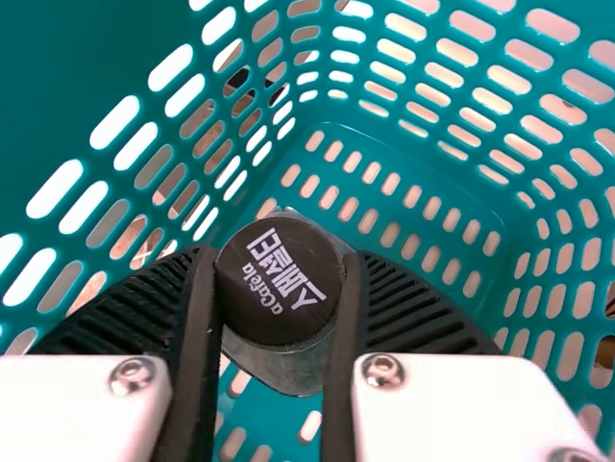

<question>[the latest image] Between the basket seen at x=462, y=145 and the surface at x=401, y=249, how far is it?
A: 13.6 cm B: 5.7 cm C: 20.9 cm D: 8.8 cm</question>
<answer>D</answer>
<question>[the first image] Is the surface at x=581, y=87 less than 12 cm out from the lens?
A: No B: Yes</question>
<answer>A</answer>
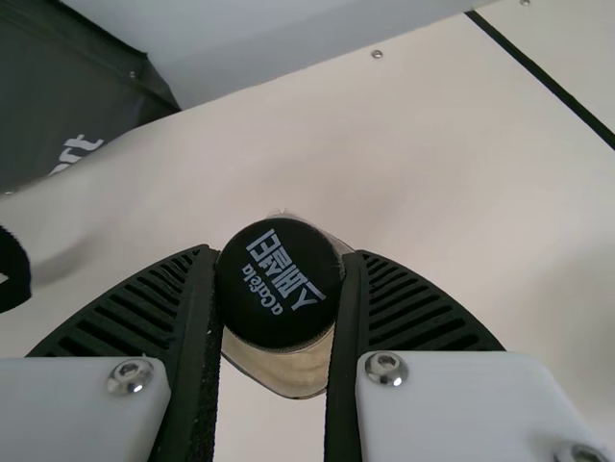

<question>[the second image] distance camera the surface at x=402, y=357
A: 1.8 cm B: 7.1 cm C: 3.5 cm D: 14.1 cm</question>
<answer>B</answer>
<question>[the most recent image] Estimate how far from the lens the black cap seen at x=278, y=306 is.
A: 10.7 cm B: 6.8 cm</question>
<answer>A</answer>
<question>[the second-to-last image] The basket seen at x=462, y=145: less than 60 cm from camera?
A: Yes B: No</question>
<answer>A</answer>
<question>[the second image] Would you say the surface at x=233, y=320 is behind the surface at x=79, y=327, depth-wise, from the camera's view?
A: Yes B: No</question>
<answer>A</answer>
